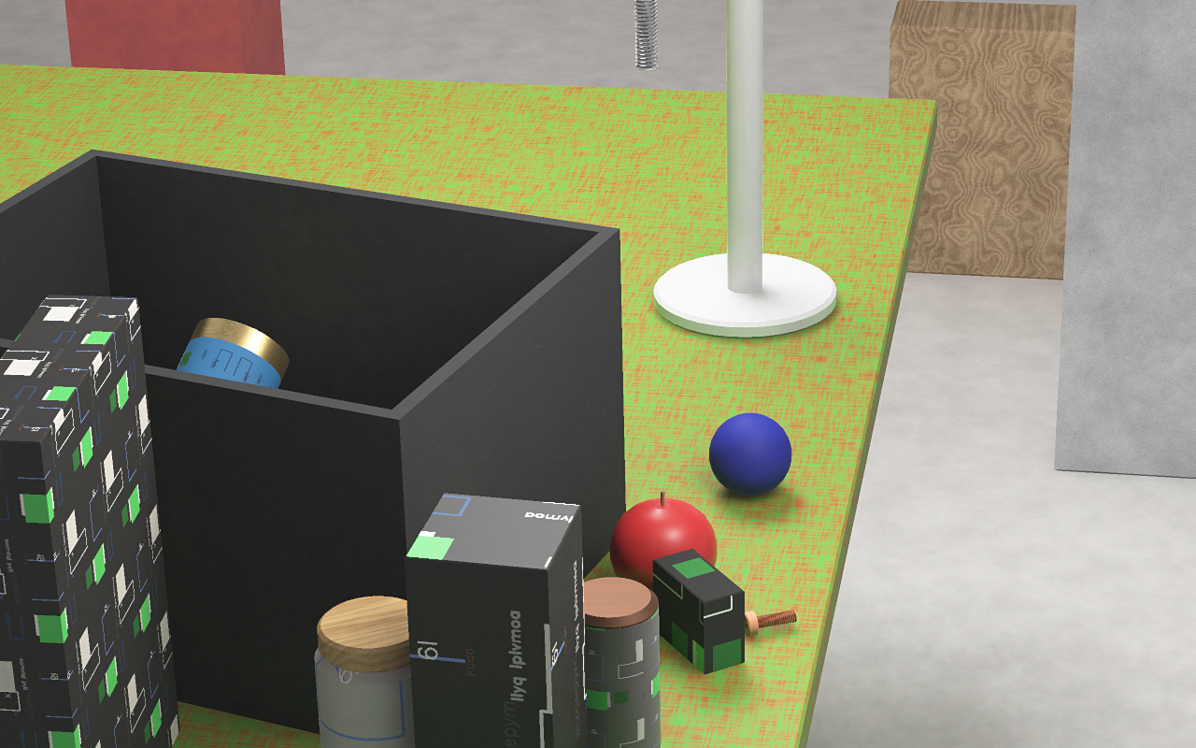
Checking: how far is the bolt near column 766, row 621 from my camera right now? 1.83 m
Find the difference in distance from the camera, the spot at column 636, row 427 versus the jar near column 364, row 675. 0.56 m
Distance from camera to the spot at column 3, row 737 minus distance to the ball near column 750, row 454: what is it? -0.43 m
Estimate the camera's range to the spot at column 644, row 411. 2.13 m
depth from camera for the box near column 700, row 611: 1.77 m
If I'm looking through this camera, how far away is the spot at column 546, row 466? 1.82 m
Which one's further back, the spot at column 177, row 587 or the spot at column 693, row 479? the spot at column 693, row 479
